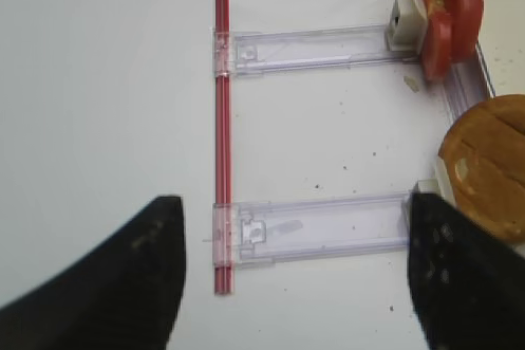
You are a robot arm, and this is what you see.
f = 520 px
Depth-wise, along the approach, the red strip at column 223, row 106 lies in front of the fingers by 24.7 centimetres.
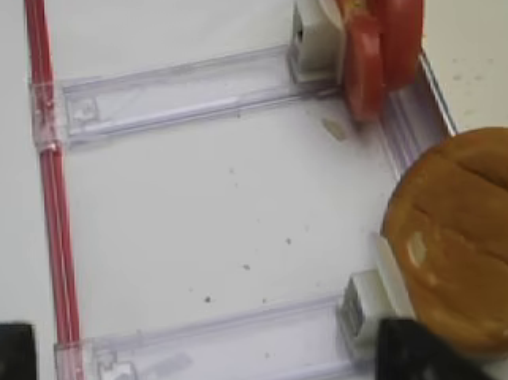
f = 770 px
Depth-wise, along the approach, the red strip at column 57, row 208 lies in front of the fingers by 23.7 centimetres.
